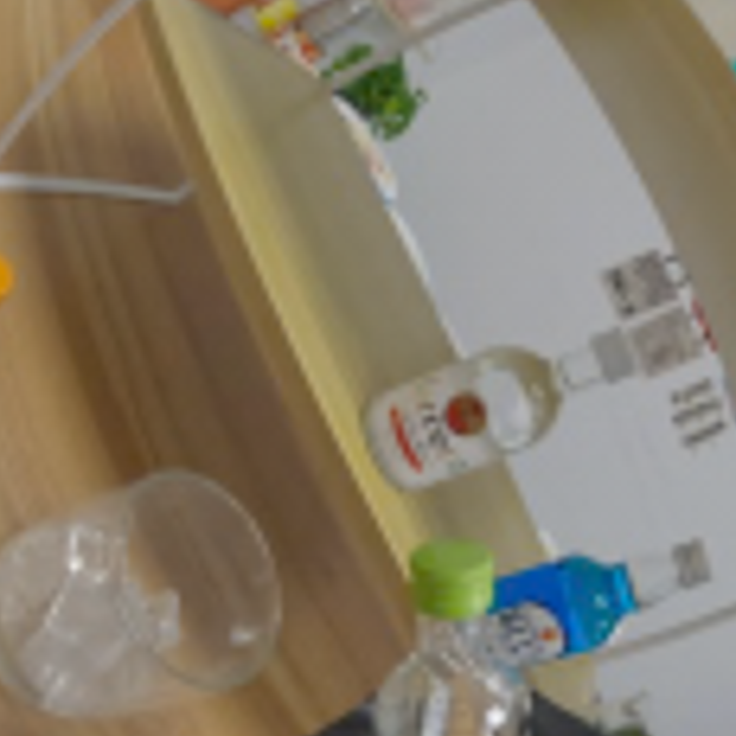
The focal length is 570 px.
Please tell me the depth of the point at x=451, y=304 as seen from the camera. Answer in centimetres. Return JSON.
=> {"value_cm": 200.5}
Range to the point at x=643, y=521 in centimetres? Return JSON.
=> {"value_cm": 184.0}
How far is the point at x=649, y=540 to the point at x=124, y=368 in centimetres? Return JSON.
=> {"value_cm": 203.7}
At what distance from the camera does the point at x=220, y=656 appear in centimetres? Return JSON.
=> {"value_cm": 15.0}
Which is the closer of the two, the point at x=726, y=323 or the point at x=649, y=540? Return JSON.
=> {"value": "point at x=726, y=323"}
Is the point at x=80, y=188 more distant from the camera than 83 cm? Return JSON.
=> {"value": false}
Depth estimate for the point at x=124, y=368, please. Answer in centimetres. Return JSON.
=> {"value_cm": 32.6}
Find the real distance, not the image one, between the point at x=220, y=656 and the point at x=451, y=304. Answer in centimetres. Return JSON.
=> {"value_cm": 191.4}
